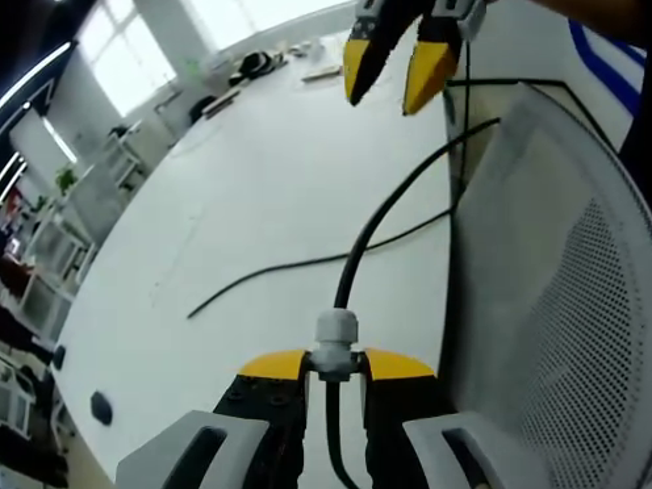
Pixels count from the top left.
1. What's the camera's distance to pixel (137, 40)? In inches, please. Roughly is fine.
It's roughly 74 in from the lens.
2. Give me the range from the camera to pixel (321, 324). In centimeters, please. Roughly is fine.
12 cm, roughly.
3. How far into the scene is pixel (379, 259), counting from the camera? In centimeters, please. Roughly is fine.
Somewhere near 40 cm.
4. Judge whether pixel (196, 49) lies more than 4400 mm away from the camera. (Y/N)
N.
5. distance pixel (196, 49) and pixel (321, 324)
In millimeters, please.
Roughly 2939 mm in a straight line.
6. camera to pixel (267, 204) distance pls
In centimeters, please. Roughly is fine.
I'd estimate 58 cm.
